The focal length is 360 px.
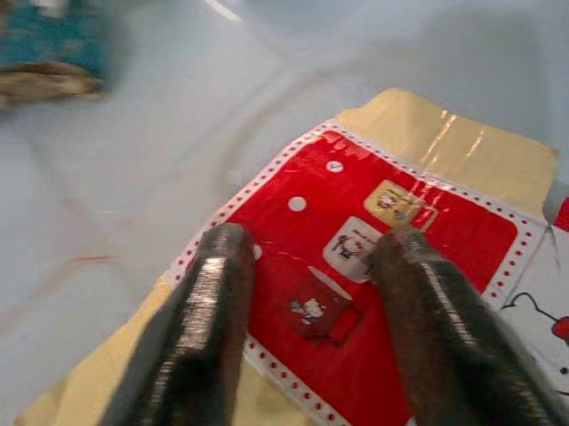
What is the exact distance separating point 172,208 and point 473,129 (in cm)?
10.8

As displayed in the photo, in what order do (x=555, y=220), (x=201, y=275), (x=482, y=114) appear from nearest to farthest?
(x=201, y=275) → (x=555, y=220) → (x=482, y=114)

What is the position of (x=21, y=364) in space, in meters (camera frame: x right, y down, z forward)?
(-0.074, 0.043, 0.101)

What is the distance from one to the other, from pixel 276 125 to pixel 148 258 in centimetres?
7.0

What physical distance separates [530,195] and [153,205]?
12.7 cm

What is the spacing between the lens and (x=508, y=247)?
118 mm

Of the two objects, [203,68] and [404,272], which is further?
[203,68]

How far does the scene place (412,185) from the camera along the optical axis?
123 millimetres

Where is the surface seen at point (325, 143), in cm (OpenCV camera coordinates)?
(1.5, -2.6, 13.8)

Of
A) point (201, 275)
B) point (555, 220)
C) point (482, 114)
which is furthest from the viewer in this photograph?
point (482, 114)

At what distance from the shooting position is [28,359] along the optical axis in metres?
0.10

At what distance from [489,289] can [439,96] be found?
0.277 ft

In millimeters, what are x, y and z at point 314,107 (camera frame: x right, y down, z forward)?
(12, -43, 149)

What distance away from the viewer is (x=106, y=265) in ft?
0.39

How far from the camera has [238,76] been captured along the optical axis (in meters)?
0.16

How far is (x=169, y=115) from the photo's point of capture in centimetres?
14.9

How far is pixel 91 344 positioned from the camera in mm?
103

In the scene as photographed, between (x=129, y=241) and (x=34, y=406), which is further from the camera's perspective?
(x=129, y=241)

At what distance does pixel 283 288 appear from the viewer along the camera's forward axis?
0.11 metres

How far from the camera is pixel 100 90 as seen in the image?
154mm

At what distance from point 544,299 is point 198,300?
10.1 centimetres

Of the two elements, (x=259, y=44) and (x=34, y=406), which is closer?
(x=34, y=406)
